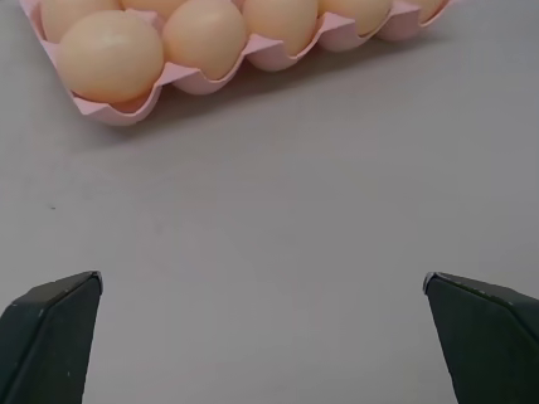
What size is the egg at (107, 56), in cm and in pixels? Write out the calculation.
True size ≈ 4.9 cm
Edges: (57, 56), (163, 56)
Size in the image = 163 - 57 = 106 px
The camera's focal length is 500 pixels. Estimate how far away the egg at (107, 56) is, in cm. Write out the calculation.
Depth = focal length · true size / size in the image = 500 · 4.9 / 106 = 23.1 cm
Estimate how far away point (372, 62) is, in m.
0.282
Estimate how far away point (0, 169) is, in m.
0.232
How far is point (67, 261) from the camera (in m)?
0.205
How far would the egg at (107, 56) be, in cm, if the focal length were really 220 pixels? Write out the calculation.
Depth = focal length · true size / size in the image = 220 · 4.9 / 106 = 10.2 cm
